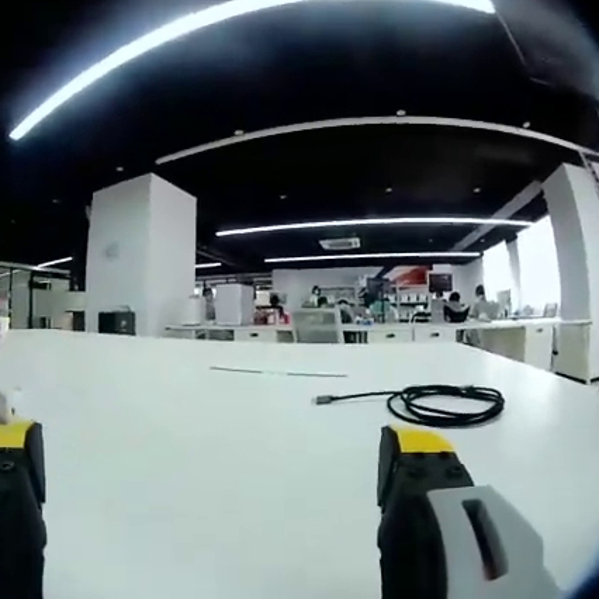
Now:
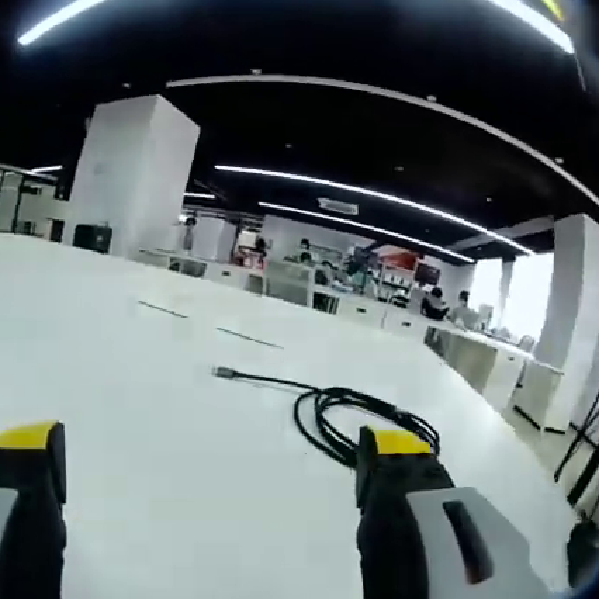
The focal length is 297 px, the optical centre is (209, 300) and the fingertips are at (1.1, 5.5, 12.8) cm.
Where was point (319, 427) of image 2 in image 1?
[412, 412]
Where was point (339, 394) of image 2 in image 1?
[415, 391]
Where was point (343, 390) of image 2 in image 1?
[416, 387]
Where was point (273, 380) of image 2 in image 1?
[362, 395]
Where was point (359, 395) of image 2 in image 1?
[430, 387]
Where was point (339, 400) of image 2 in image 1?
[417, 394]
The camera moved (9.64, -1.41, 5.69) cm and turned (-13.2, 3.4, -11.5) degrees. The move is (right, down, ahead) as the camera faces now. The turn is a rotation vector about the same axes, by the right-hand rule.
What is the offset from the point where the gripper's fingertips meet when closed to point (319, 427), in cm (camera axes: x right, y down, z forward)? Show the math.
In image 1: (412, 412)
Lens distortion: too large to triangulate
Depth by eye ≈ 24.9 cm
Right of the camera ≈ 10.4 cm
Down from the camera ≈ 12.0 cm
Offset = (right, down, depth) - fingertips = (10.4, 12.0, 24.9) - (1.1, 5.5, 12.8) = (9.3, 6.5, 12.1) cm
Between the fingers? no
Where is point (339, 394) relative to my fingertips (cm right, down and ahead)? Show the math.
In image 1: (415, 391)
Lens distortion: too large to triangulate
Depth by eye ≈ 32.1 cm
Right of the camera ≈ 15.6 cm
Down from the camera ≈ 11.3 cm
Offset = (right, down, depth) - fingertips = (15.6, 11.3, 32.1) - (1.1, 5.5, 12.8) = (14.5, 5.8, 19.3) cm
Between the fingers? no
